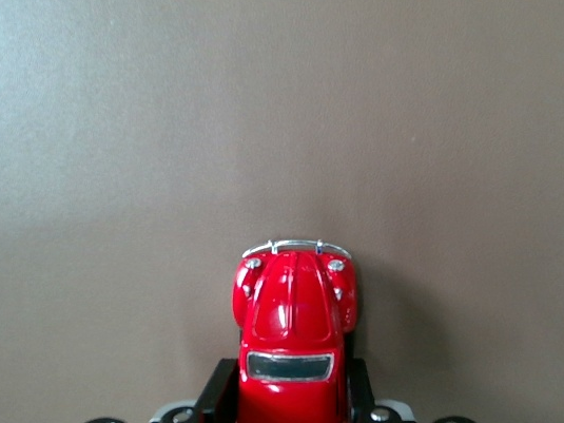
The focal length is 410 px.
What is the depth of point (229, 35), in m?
0.165
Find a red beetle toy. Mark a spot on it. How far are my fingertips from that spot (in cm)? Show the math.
Where the fingertips would meet: pixel (290, 380), depth ~ 16.4 cm
Red beetle toy: pixel (295, 301), depth ~ 12.8 cm
Forward = object depth - fingertip depth = 12.8 - 16.4 = -3.6 cm
Right of the fingertips ~ 0.4 cm
Down from the fingertips ~ -3.9 cm
Total distance = sqrt(forward**2 + right**2 + down**2) = sqrt((-3.6)**2 + 0.4**2 + (-3.9)**2) = 5.3 cm
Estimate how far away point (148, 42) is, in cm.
16.6
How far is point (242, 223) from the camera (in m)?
0.168
